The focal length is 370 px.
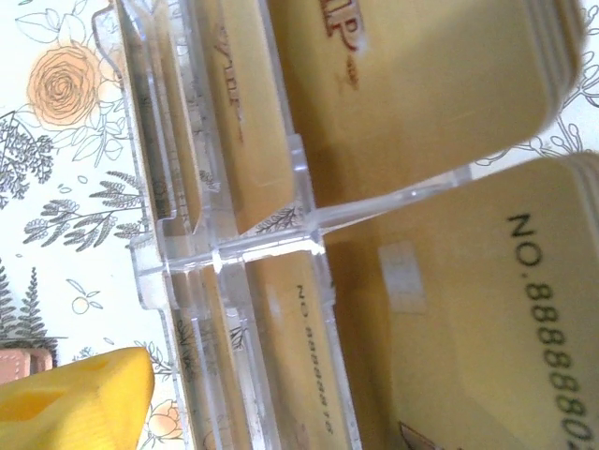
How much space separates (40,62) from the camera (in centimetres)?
17.6

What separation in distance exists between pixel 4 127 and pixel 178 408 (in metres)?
0.159

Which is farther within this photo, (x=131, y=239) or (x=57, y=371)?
(x=131, y=239)

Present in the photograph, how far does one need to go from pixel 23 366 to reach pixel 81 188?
8.0 centimetres

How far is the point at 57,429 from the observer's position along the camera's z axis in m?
0.060

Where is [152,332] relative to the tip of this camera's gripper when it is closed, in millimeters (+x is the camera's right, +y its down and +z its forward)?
(-67, 12, 67)

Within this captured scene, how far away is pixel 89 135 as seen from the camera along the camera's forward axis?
16.9cm

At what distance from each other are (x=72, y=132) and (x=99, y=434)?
148 millimetres

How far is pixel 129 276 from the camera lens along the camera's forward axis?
162 millimetres

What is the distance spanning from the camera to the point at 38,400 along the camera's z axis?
2.80 inches

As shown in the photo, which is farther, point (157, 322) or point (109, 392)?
point (157, 322)

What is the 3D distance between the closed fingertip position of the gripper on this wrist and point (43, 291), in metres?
0.145

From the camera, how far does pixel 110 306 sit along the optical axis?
164mm

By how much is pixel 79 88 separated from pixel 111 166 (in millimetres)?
42

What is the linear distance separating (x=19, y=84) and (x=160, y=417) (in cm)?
17.2

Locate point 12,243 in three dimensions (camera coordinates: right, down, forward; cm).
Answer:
(-14.0, 0.9, 17.4)

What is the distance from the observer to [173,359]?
0.158 meters

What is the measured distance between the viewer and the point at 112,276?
164 millimetres

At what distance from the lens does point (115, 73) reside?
0.552ft

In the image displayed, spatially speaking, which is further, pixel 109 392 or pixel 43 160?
pixel 43 160

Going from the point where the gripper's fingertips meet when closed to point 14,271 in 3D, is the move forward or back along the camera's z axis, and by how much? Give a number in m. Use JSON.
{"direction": "forward", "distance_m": 0.080}

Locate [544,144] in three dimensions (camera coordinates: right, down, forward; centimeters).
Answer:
(9.1, -3.0, 13.6)

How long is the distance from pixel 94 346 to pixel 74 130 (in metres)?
0.101

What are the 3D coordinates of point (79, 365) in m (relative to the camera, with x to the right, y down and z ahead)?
(-0.050, 0.031, 0.081)
